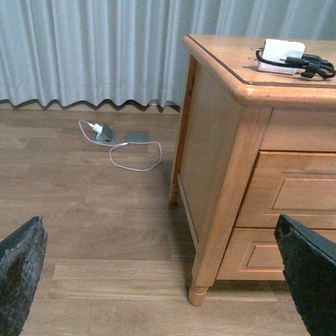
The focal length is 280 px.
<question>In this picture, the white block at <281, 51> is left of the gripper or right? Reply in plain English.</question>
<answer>Aligning the TCP with the white block at <281, 51> requires a shift to the right.</answer>
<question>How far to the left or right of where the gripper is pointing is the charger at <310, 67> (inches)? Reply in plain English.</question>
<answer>In the left-right direction, the charger at <310, 67> is displaced from the claw by 8.3 in right.</answer>
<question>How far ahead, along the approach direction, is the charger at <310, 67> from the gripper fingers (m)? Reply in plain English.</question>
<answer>The axial distance from the jaws to the charger at <310, 67> is 0.277 m.</answer>
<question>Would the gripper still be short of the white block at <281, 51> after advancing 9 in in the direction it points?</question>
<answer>yep</answer>
